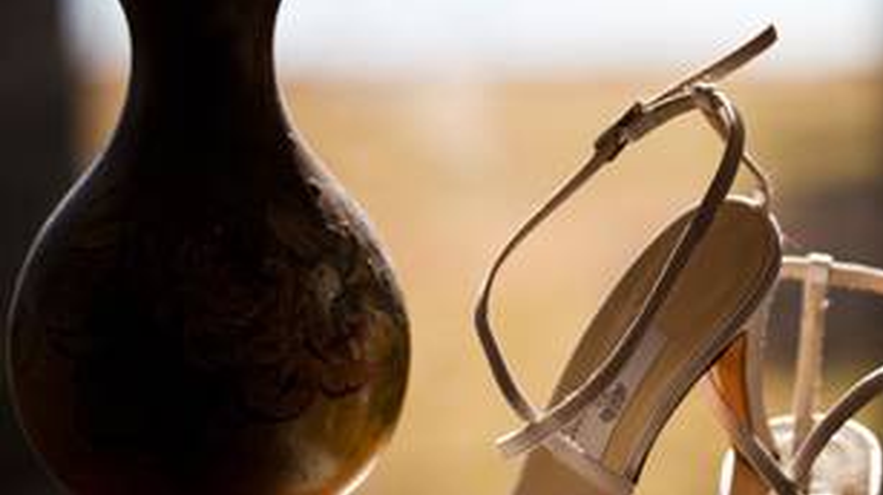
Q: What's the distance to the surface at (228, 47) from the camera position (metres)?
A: 1.2
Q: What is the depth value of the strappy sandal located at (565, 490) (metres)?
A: 1.2
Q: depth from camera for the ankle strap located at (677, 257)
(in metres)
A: 1.2
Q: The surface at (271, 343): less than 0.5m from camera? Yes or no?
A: No
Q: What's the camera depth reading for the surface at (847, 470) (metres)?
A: 1.3
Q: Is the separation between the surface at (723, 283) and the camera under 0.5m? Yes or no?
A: No
